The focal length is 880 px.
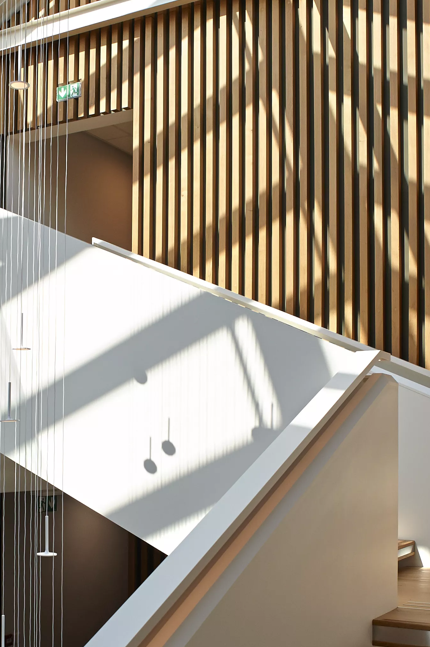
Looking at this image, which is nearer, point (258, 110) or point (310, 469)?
point (310, 469)

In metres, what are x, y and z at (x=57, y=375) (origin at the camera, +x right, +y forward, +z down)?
(-1.00, 5.50, 0.33)

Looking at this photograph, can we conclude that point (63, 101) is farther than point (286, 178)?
Yes

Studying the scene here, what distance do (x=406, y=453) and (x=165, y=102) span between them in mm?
3603

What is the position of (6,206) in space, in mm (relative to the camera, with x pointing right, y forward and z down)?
(-1953, 8267, -1085)

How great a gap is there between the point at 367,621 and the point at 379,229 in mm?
3357

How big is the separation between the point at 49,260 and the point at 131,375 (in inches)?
42.4

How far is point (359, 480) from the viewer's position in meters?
3.26

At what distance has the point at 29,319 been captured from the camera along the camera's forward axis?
5831 millimetres

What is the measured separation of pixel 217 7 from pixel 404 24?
1558 millimetres

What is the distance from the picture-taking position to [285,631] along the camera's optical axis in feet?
8.41

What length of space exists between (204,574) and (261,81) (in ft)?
16.6

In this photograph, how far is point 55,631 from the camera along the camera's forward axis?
790 centimetres

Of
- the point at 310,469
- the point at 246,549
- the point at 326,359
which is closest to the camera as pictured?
the point at 246,549

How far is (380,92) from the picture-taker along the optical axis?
20.4 feet

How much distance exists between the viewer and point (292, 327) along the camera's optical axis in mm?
4659

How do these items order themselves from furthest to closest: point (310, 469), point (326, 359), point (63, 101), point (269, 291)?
point (63, 101) → point (269, 291) → point (326, 359) → point (310, 469)

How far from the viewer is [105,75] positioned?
7.68 m

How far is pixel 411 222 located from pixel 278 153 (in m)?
1.17

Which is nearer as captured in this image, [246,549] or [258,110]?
[246,549]

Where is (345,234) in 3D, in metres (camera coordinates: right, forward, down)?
(0.88, 6.21, -0.59)

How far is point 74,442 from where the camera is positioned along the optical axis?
5.32m

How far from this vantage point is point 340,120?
6351mm
